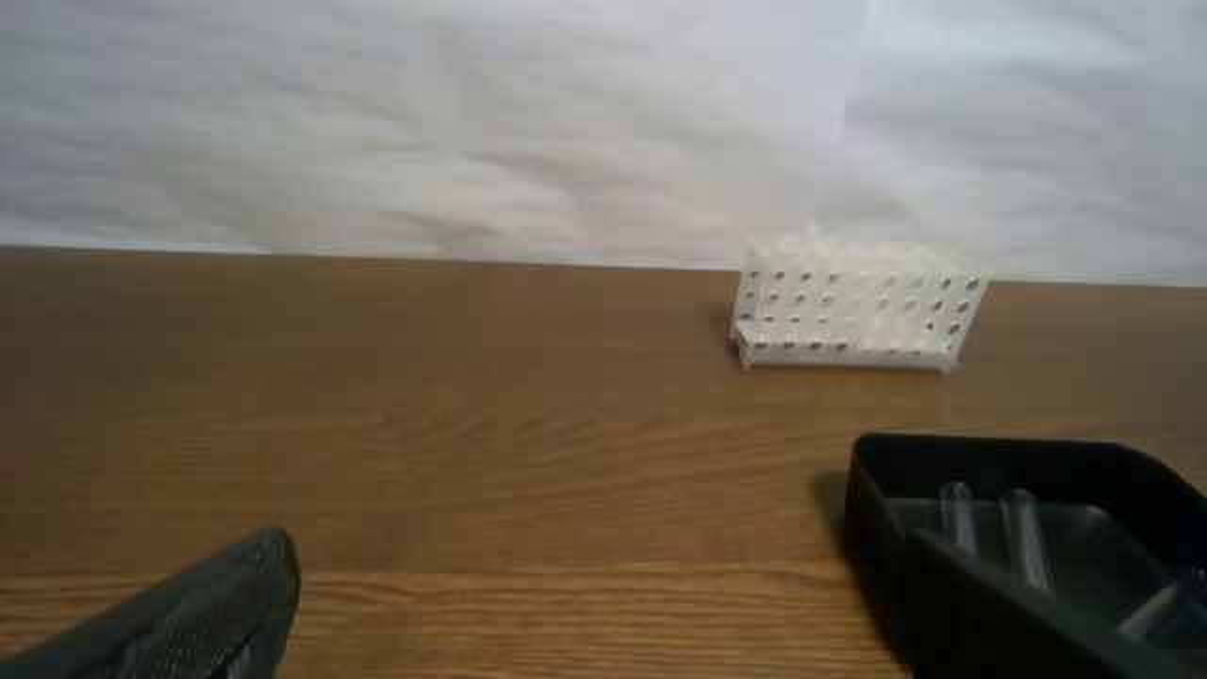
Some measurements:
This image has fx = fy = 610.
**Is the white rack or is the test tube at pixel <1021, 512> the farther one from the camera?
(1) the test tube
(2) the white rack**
2

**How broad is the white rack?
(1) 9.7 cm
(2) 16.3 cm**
1

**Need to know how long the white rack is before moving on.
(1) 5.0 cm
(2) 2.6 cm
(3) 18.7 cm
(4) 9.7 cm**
3

